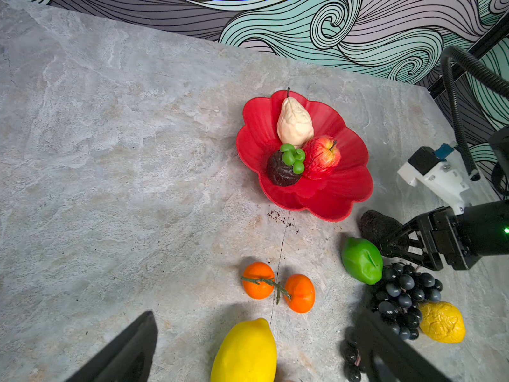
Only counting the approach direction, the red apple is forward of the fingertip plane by 27.3 cm.
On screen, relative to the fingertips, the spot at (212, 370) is lower.
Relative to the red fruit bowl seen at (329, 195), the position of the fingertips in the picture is lower.
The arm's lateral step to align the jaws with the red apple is 11.2 cm to the right.
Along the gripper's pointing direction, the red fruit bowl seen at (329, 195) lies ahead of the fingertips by 27.8 cm.
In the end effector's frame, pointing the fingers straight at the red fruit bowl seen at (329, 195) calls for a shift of 13.5 cm to the right and 8.2 cm down.
